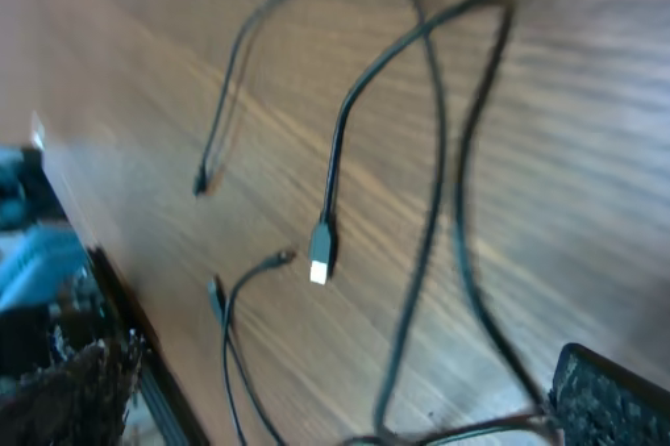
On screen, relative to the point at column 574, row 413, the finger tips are higher.
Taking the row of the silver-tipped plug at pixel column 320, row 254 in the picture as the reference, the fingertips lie below it.
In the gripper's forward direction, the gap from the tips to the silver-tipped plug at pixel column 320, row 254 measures 17.6 cm.
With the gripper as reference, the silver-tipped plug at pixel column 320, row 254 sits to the left.
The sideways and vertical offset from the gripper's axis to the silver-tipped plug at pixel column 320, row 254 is 2.0 cm left and 7.7 cm down.
